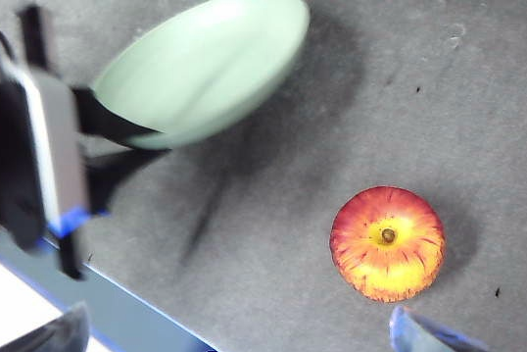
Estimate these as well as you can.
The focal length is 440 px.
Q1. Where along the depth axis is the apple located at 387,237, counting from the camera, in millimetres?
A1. 268 mm

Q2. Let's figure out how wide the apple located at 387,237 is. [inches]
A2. 2.7 in

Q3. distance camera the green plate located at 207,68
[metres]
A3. 0.363 m

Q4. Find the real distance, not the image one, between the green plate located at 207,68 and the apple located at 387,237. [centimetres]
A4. 20.4 cm

